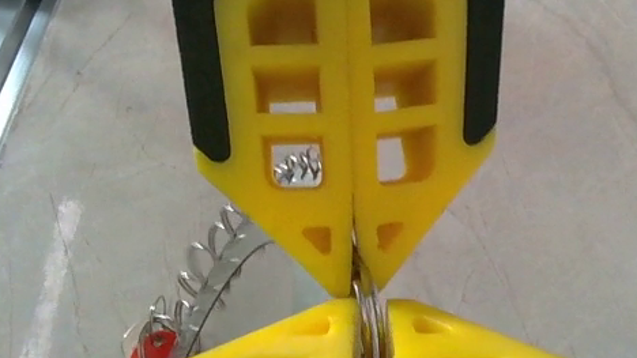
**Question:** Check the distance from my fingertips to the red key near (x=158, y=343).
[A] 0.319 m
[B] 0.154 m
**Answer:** [B]

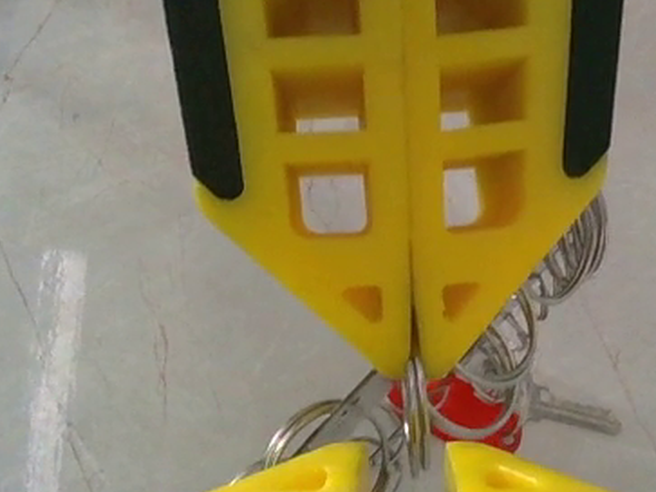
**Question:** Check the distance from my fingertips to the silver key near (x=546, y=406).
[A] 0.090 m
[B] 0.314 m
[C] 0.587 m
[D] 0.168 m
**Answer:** [D]

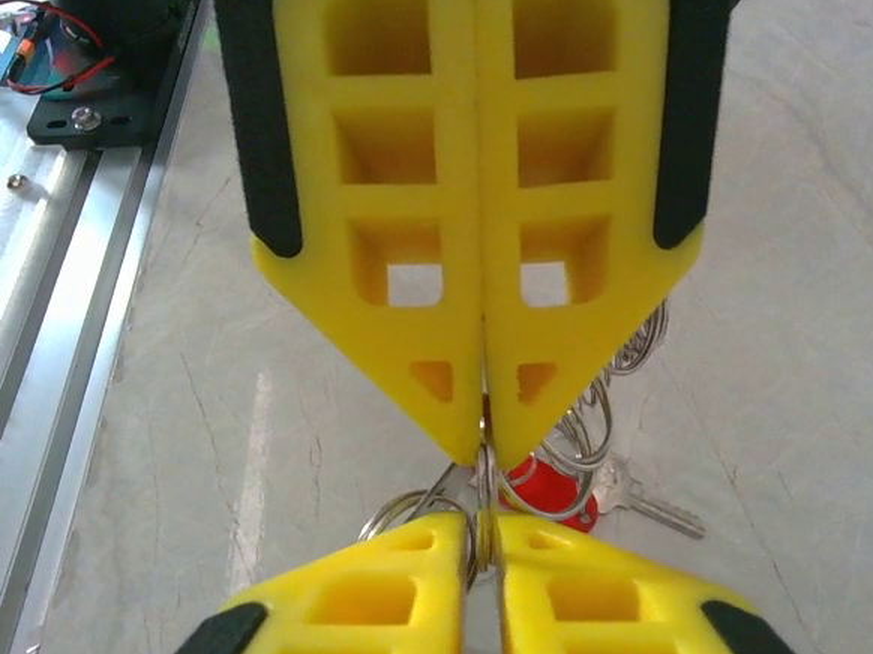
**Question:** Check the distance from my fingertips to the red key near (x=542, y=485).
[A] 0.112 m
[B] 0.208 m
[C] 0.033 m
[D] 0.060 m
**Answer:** [A]

